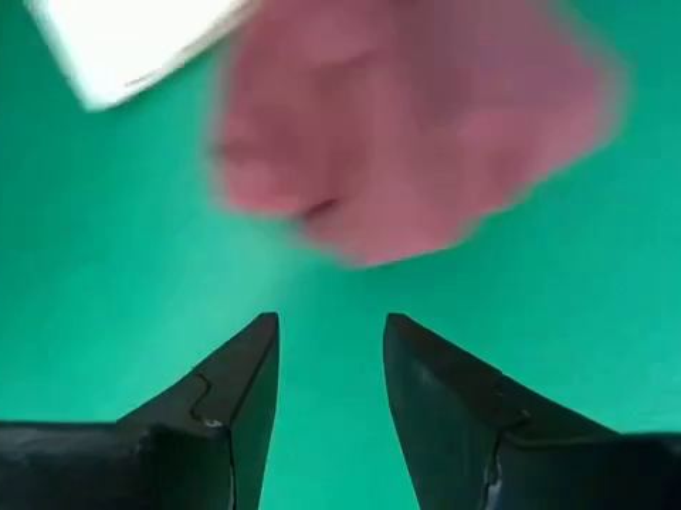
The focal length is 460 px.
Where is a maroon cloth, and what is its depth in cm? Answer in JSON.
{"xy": [412, 105], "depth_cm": 19.7}
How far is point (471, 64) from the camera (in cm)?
19.0
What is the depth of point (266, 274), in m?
0.220
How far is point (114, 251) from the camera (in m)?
0.235
